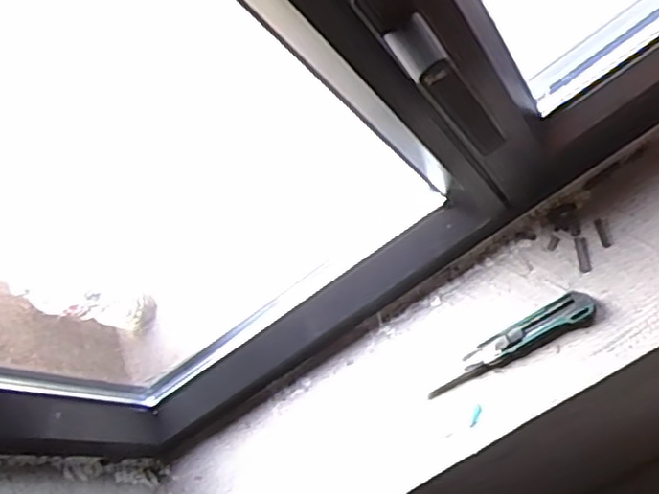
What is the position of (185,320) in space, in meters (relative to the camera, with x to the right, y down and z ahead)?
(-0.229, 0.117, 1.085)

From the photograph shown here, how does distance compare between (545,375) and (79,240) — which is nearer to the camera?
(545,375)

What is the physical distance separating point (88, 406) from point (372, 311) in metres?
0.371

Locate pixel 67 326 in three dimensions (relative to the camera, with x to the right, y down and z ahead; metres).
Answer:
(-0.372, 0.114, 0.970)

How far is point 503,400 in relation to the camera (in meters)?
0.745

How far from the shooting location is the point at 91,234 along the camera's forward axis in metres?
1.063

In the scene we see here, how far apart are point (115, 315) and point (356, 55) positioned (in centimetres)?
65.4

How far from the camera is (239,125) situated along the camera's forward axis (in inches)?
51.54

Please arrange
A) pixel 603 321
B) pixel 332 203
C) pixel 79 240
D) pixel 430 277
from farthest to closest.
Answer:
1. pixel 332 203
2. pixel 79 240
3. pixel 430 277
4. pixel 603 321

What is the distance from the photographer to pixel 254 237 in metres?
1.261

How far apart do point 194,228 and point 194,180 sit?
9.5 cm

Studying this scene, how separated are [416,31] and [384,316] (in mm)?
465

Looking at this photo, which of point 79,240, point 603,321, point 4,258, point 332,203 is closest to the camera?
point 603,321

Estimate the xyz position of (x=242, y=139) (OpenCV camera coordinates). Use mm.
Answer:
(-166, -206, 1307)

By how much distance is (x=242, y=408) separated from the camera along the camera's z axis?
0.926m

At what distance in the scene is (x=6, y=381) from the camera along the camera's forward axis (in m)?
0.765

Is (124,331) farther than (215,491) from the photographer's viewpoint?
Yes

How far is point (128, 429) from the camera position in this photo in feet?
2.915

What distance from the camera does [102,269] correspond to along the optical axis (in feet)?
3.371

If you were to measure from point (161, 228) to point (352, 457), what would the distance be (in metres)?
0.522

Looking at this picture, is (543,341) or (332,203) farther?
(332,203)

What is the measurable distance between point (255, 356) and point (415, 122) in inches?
18.07

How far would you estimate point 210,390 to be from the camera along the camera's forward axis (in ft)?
3.016
